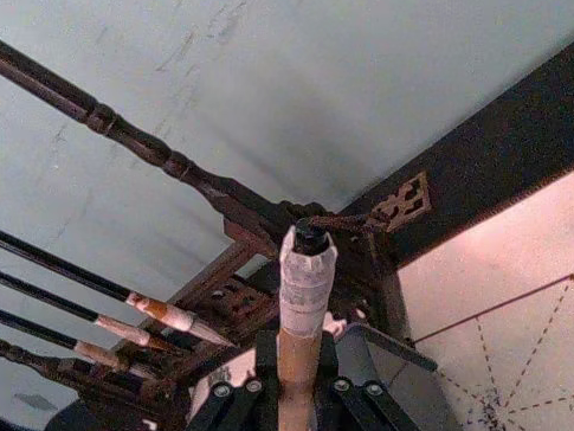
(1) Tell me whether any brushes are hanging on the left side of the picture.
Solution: Yes, several brushes with dark handles are hanging on the left.
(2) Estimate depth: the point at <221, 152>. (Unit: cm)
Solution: around 36.7 cm
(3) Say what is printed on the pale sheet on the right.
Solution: Dashed and solid lines
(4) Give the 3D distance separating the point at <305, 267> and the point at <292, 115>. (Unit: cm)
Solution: around 23.5 cm
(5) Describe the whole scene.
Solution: A gripper at the bottom holds a tan and white rod-shaped object with a dark tip, close to a dark, carved wooden rack. Brushes with long dark handles hang on the left, and a pale sheet with dashed lines is on the right. A pale, scuffed surface fills the background.
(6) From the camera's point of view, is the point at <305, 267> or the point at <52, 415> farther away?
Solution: the point at <52, 415>
